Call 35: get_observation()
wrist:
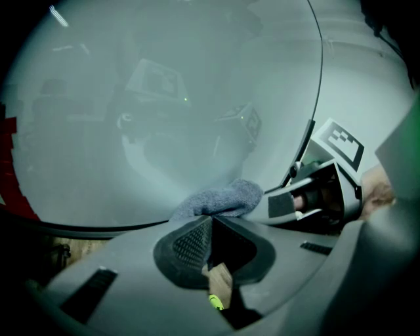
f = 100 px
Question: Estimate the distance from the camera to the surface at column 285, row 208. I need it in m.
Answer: 0.070

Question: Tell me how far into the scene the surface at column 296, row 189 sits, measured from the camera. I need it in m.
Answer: 0.076

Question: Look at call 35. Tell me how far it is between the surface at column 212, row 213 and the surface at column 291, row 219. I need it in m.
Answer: 0.079

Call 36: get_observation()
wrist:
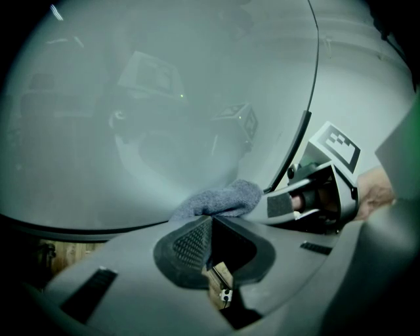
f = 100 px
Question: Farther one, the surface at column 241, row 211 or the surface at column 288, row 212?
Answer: surface at column 241, row 211

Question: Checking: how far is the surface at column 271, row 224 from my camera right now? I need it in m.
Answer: 0.076

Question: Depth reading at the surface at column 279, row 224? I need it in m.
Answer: 0.073

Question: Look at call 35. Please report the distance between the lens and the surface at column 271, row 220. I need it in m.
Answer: 0.074

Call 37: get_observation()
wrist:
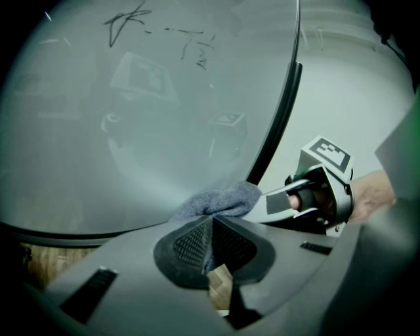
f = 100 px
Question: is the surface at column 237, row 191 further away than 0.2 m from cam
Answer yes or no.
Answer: no

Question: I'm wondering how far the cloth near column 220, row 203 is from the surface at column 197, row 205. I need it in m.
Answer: 0.026

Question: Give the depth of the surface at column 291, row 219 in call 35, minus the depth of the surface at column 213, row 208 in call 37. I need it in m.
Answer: -0.043

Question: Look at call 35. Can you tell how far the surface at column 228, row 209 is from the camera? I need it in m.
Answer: 0.109

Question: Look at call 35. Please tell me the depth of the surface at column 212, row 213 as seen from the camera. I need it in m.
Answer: 0.107

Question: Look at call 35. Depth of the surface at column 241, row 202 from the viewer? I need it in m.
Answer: 0.107

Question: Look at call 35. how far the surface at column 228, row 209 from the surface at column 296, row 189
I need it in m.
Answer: 0.075

